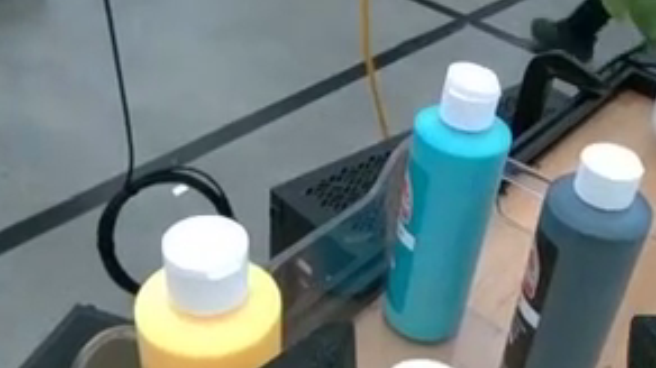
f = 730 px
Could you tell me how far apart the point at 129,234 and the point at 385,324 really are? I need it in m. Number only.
1.34

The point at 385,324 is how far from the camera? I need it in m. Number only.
0.45

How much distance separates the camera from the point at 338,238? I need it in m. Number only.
0.44

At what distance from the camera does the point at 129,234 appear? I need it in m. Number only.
1.70

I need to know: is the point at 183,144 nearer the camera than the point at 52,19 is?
Yes

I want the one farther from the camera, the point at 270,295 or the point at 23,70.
point at 23,70

